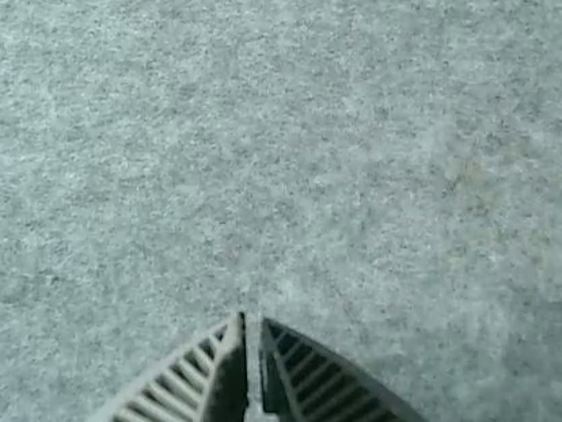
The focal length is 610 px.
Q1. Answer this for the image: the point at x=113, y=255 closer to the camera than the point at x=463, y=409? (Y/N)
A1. N.

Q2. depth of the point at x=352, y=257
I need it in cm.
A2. 18.7

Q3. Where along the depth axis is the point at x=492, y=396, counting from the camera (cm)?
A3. 16.2

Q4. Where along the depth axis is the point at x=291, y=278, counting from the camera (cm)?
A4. 18.6

